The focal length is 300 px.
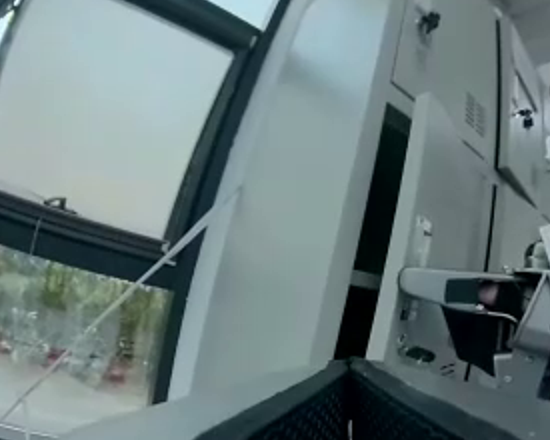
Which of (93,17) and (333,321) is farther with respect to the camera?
(93,17)

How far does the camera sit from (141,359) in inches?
37.57

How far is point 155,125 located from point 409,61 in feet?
2.802

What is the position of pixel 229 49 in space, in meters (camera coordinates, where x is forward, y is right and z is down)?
(1.031, -0.185, -0.621)

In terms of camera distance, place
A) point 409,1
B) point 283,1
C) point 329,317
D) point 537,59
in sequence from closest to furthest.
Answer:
point 329,317 → point 409,1 → point 283,1 → point 537,59

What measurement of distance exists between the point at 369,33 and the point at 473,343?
41.7 centimetres

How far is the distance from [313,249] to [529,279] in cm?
21.8

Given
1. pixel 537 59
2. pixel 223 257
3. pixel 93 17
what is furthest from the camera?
pixel 537 59

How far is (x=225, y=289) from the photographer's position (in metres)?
0.588

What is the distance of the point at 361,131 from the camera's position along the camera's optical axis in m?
0.321

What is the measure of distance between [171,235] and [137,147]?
0.306m

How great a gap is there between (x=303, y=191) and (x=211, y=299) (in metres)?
0.368

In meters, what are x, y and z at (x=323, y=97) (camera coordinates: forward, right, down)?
(0.443, 0.070, -0.191)

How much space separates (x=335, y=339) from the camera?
0.297m

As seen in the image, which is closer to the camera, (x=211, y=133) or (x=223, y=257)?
(x=223, y=257)

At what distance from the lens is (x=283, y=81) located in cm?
68.2

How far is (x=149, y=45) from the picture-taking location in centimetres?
94.8

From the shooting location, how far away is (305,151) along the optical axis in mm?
438

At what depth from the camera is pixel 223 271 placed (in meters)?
0.628

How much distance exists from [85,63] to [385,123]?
100.1 cm

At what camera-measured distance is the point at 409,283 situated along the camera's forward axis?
0.781 ft

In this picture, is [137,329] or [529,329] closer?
[529,329]

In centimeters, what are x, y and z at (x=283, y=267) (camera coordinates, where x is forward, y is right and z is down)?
(39.2, 1.0, 6.1)
